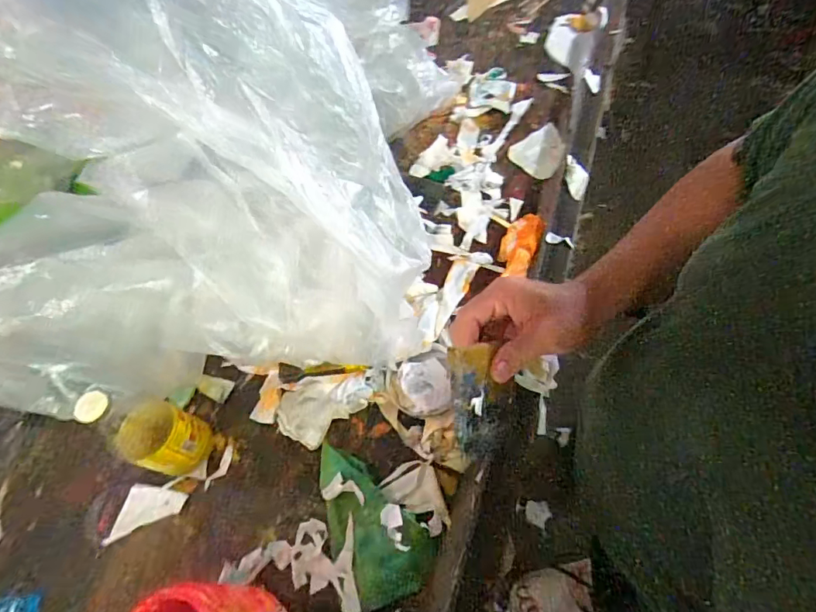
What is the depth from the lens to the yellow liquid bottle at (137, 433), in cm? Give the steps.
Opposite edges: (74, 407), (212, 453)
Physical span across the line of sight: about 15.4 cm
Span in pixels = sqrt((212 - 74)^2 + (453 - 407)^2) = 145 px
Focal length: about 470 px
Depth = focal length * physical span / span in pixels = 470 * 15.4 / 145 = 49.9 cm
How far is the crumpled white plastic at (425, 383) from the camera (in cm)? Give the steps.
Opposite edges: (422, 353), (422, 419)
Physical span across the line of sight: about 7.9 cm
Span in pixels = 419 - 353 = 66 px
Depth = focal length * physical span / span in pixels = 470 * 7.9 / 66 = 56.3 cm
